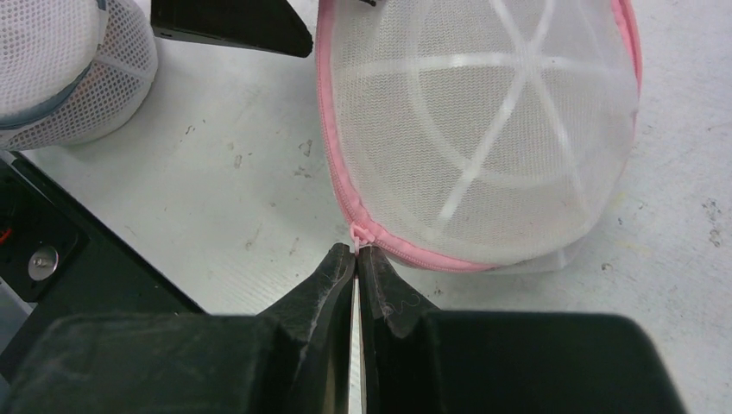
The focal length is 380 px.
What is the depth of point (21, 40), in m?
0.264
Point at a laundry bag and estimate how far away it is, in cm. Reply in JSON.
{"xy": [479, 90], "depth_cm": 15.2}
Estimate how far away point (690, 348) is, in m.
0.212
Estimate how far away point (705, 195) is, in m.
0.230
